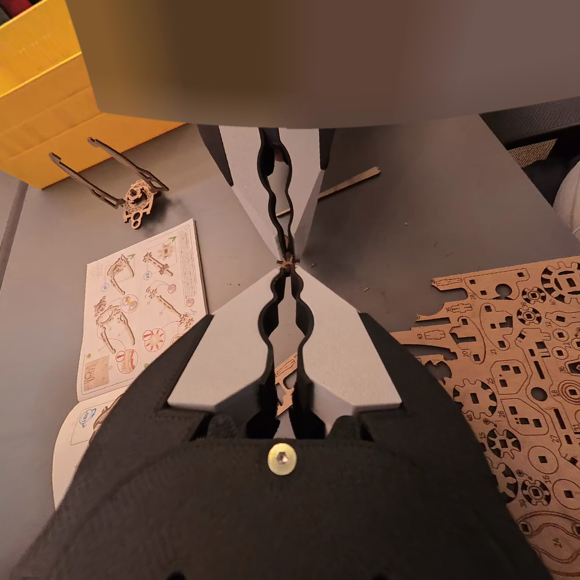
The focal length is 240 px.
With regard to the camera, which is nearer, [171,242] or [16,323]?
[171,242]

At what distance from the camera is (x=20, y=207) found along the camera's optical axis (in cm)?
37.1

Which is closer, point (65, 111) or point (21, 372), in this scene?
point (21, 372)

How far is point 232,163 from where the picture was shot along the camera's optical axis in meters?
0.158

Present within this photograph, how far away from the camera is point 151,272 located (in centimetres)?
25.9

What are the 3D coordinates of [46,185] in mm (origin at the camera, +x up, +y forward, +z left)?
(156, 363, 363)

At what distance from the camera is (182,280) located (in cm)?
24.4

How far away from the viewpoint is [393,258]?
19.9 cm

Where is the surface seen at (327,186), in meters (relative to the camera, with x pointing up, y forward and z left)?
(0.101, 0.238, -0.037)

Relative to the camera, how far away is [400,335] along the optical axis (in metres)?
0.173

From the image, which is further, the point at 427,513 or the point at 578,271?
the point at 578,271

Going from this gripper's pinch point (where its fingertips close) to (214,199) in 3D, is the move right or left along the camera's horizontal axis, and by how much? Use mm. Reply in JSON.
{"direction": "left", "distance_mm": 83}

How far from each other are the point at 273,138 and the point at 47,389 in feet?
1.044

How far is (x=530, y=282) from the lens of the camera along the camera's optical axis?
0.165 metres

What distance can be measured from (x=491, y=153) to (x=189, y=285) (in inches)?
11.56

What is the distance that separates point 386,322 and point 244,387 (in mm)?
144

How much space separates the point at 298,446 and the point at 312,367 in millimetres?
25

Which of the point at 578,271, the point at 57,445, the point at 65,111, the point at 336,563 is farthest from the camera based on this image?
the point at 65,111

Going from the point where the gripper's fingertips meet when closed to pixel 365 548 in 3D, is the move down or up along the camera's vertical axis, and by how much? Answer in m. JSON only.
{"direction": "down", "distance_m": 0.056}

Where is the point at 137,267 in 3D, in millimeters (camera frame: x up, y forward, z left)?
(25, 266, 167)

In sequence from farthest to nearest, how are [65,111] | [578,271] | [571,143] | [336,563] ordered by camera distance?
1. [571,143]
2. [65,111]
3. [578,271]
4. [336,563]

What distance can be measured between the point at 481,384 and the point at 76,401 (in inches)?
13.11

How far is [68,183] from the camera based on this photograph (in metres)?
0.357

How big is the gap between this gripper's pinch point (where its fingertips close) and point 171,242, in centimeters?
17.5

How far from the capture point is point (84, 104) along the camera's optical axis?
0.922ft

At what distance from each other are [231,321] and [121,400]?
4.0 centimetres

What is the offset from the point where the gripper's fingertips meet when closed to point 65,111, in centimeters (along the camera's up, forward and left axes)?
(19.3, 12.9, 26.0)
